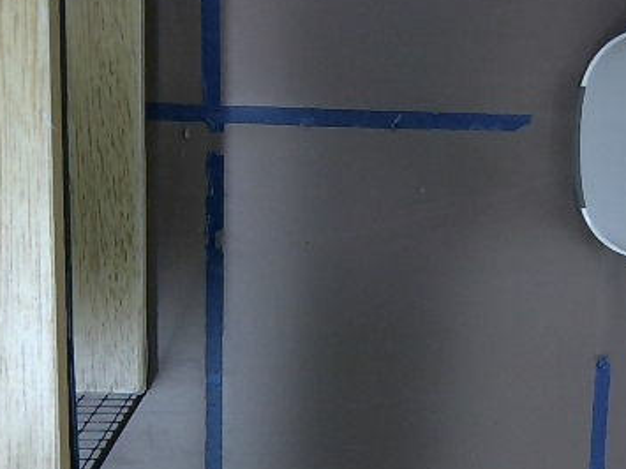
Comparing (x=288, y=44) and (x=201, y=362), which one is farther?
(x=201, y=362)

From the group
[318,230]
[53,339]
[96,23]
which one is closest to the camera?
[53,339]

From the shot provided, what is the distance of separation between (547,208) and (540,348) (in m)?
0.09

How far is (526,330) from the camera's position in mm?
502

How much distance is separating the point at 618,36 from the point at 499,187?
111 millimetres

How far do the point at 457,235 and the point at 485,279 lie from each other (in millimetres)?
33

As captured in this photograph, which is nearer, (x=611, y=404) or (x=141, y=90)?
(x=141, y=90)

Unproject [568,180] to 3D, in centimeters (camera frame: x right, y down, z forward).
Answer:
(15.3, -3.3, 48.3)

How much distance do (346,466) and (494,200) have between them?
191 mm

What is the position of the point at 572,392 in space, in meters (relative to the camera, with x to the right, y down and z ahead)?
(0.165, 0.101, 0.511)

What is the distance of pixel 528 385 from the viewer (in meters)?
0.51

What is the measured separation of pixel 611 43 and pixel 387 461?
0.29 metres

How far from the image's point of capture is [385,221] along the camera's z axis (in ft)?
1.60

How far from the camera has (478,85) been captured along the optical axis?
47.2cm

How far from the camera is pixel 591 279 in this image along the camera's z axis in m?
0.50

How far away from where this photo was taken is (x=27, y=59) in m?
0.31

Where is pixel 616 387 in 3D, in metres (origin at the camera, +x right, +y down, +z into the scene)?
(0.194, 0.098, 0.510)

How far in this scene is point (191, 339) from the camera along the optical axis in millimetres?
500

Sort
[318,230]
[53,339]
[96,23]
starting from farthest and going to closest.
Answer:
1. [318,230]
2. [96,23]
3. [53,339]

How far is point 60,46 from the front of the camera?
32.1 centimetres

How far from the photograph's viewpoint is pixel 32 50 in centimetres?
31.2

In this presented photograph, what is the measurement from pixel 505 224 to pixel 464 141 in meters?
0.06

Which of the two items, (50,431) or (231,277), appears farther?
(231,277)
